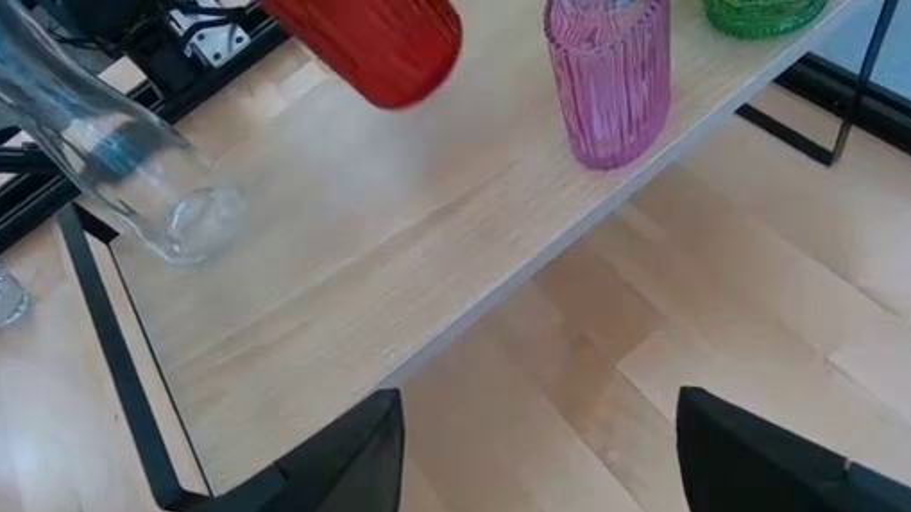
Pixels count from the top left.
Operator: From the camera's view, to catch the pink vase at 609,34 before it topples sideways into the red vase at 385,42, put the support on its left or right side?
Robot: Left
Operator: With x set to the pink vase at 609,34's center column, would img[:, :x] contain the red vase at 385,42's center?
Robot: Yes
